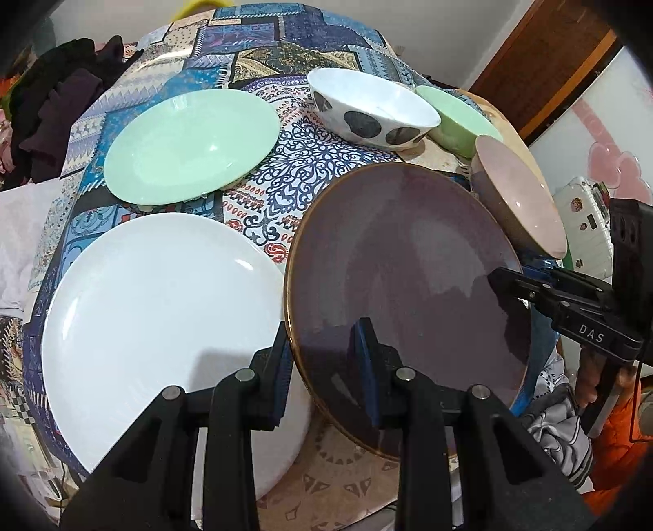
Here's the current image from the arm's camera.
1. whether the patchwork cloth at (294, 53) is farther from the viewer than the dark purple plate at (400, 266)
Yes.
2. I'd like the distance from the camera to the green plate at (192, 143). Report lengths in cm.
Roughly 20.1 centimetres from the viewpoint.
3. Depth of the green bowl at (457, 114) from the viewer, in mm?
Approximately 305 millimetres.
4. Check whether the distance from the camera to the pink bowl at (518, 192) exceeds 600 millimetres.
No.
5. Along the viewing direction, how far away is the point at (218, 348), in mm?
About 131 millimetres.
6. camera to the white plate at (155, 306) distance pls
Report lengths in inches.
The camera is 5.2 inches from the white plate at (155, 306).
